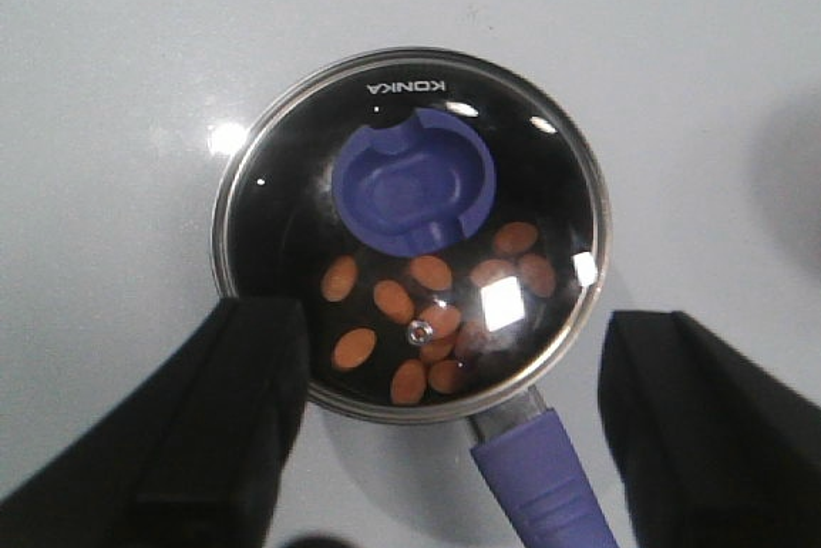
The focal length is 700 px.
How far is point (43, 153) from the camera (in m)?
0.404
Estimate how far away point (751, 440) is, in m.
0.081
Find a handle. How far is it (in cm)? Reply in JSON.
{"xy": [548, 490], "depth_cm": 26.8}
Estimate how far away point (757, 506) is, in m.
0.075
